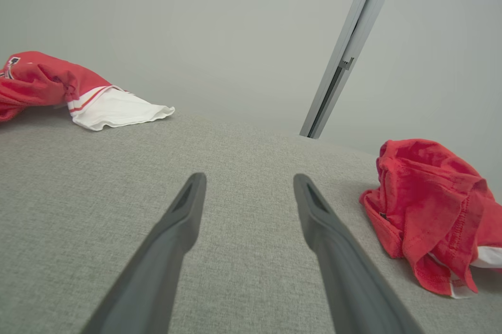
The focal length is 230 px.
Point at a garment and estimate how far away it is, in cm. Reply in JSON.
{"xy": [429, 199], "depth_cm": 22.4}
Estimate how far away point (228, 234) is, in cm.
20.8
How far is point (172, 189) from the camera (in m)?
0.23
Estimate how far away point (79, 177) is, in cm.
22.1
